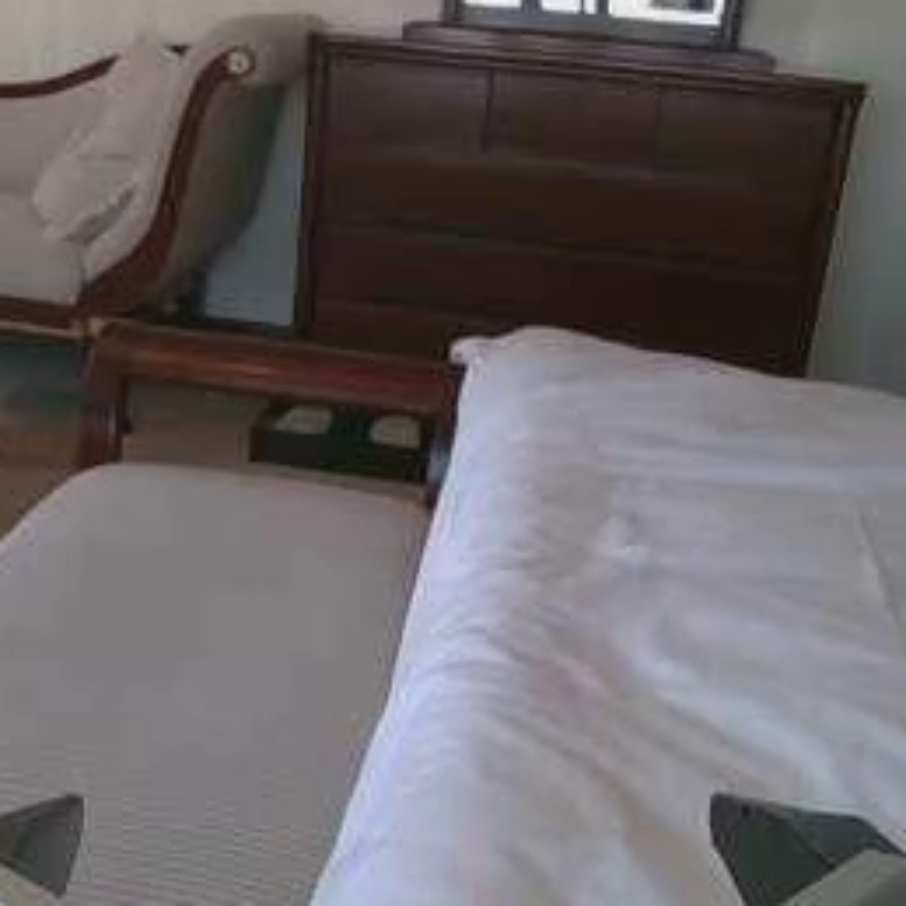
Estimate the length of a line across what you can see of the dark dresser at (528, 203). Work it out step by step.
Physical span: about 113.7 cm
Edges: (307, 191), (834, 220)
Span in the image = sqrt((834 - 307)^2 + (220 - 191)^2) = 528 px
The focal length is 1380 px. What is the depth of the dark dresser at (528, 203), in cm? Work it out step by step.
Distance = focal length * physical span / span in the image = 1380 * 113.7 / 528 = 297.2 cm
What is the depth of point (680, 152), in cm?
292.2
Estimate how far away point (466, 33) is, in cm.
313.1
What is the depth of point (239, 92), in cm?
293.7
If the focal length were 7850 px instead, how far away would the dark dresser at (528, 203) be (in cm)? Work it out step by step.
Distance = focal length * physical span / span in the image = 7850 * 113.7 / 528 = 1690.4 cm
